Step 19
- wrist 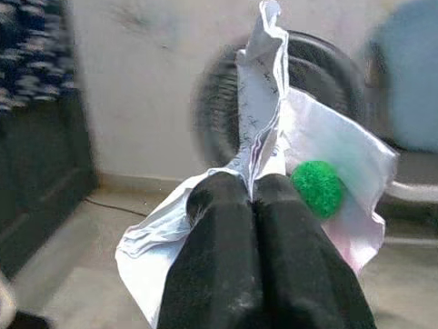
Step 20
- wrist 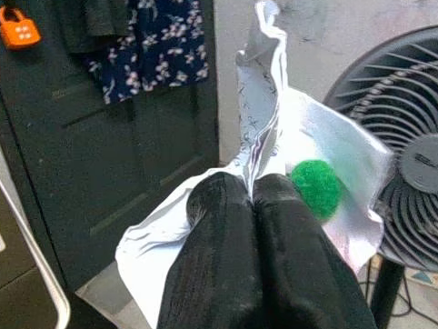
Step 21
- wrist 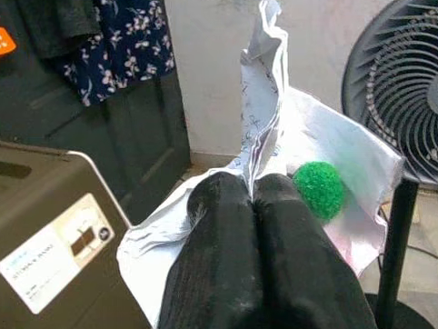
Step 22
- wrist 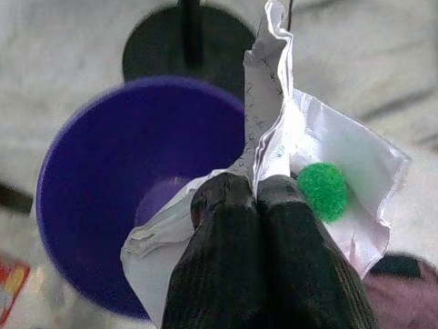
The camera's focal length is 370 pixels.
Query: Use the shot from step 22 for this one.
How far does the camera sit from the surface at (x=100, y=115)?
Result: About 430 millimetres.
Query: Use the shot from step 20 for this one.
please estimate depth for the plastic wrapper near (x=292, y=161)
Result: About 123 millimetres.
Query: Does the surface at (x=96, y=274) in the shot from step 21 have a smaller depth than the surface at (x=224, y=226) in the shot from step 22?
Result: No.
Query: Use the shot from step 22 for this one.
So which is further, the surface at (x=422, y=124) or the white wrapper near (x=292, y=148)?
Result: The surface at (x=422, y=124).
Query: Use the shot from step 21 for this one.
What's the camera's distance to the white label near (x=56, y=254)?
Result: About 306 millimetres.
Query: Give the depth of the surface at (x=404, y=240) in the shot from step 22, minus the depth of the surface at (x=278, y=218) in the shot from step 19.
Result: 617 millimetres.
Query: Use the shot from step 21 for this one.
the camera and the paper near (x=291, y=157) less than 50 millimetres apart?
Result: No.
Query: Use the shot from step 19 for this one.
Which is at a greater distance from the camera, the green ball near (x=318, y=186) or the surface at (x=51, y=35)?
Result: The surface at (x=51, y=35).
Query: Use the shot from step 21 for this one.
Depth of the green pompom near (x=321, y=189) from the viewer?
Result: About 114 millimetres.
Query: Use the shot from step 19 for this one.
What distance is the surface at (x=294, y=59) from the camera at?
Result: About 533 millimetres.
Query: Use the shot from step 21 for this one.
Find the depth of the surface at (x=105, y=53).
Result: About 1002 millimetres.
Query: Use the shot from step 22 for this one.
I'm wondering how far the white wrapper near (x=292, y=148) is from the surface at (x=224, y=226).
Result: About 61 millimetres.
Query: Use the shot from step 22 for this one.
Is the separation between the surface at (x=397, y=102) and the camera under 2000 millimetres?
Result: Yes.
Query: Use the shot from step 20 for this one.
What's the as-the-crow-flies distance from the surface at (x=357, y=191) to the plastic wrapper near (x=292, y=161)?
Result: About 23 millimetres.
